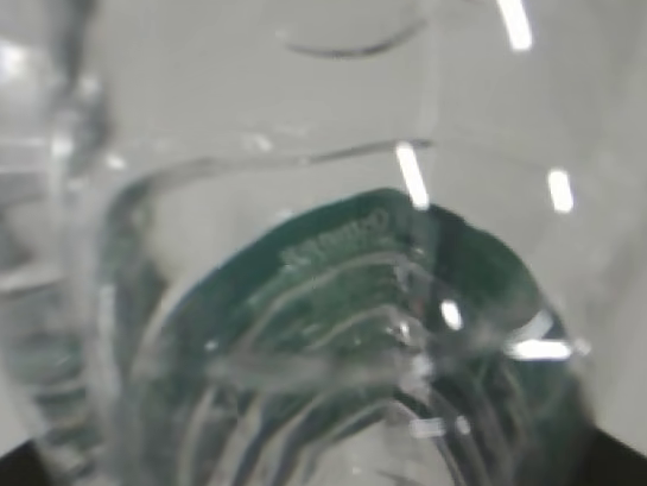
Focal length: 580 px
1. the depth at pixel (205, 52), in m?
Pixel (205, 52) sits about 0.304 metres away.
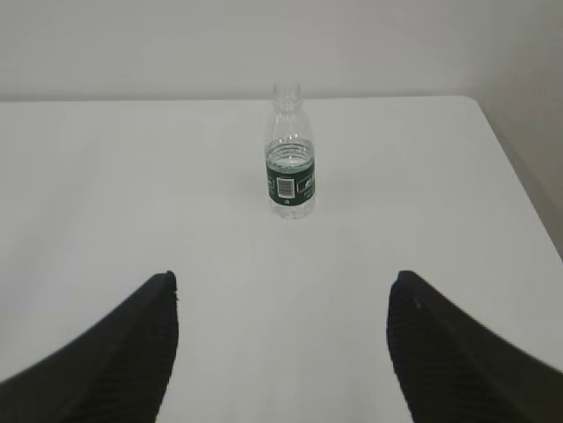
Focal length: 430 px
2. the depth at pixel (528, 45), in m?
Pixel (528, 45) sits about 0.722 metres away.
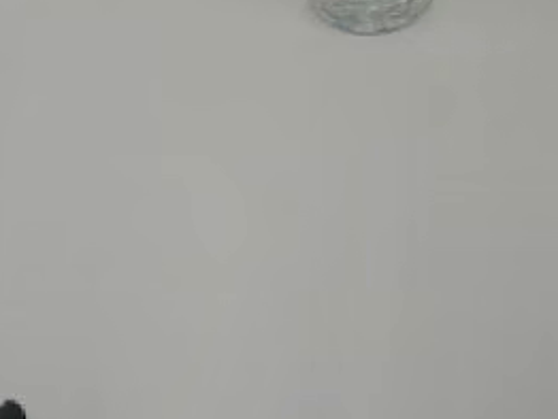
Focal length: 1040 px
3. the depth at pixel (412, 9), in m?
Pixel (412, 9) sits about 0.473 metres away.
